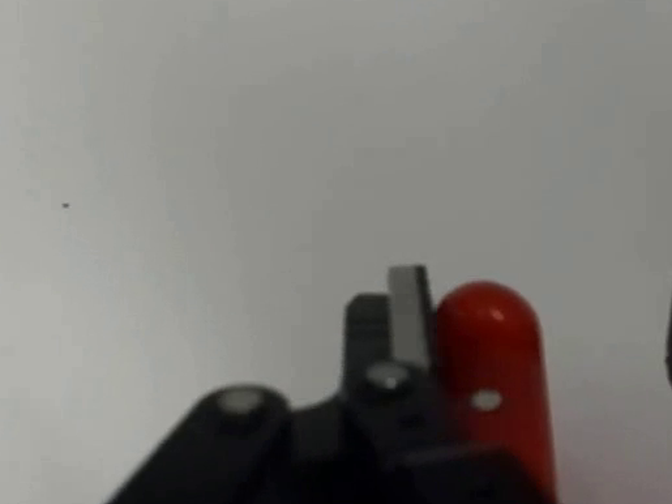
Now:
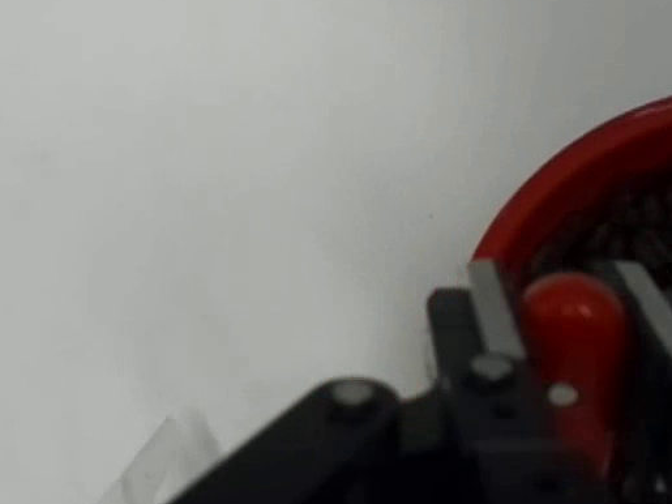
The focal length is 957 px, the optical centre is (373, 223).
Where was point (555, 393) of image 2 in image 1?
on the gripper
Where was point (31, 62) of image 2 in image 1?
out of view
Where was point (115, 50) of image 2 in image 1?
out of view
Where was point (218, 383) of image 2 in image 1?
out of view
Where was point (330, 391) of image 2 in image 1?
on the gripper
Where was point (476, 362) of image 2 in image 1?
on the gripper
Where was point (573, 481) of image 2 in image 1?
on the gripper
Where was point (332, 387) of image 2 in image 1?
on the gripper
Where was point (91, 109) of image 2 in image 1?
out of view
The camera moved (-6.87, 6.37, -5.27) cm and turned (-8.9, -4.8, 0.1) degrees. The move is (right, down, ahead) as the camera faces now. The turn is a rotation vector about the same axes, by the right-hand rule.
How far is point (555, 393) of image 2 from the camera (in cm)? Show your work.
Match in image 1: it moves with the camera, so can't triangulate
Estimated depth ≈ 15.0 cm
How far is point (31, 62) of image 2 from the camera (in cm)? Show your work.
Match in image 1: out of view, so can't triangulate
Estimated depth ≈ 34.7 cm
